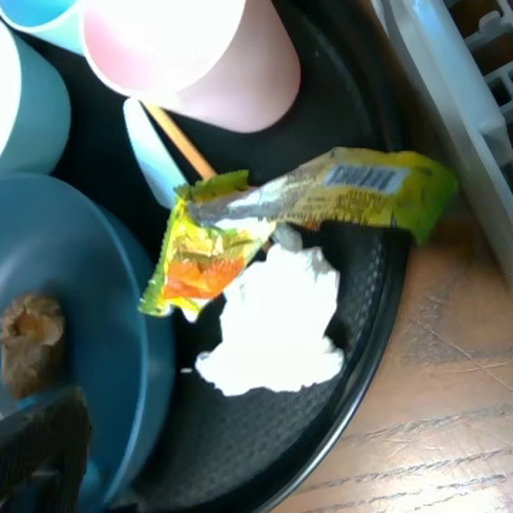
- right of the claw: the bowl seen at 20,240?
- no
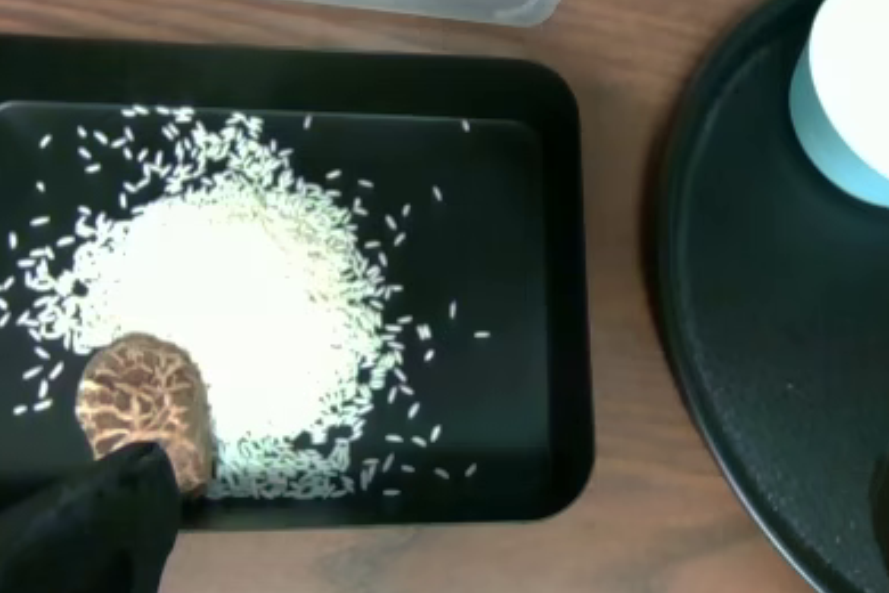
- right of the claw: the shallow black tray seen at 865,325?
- yes
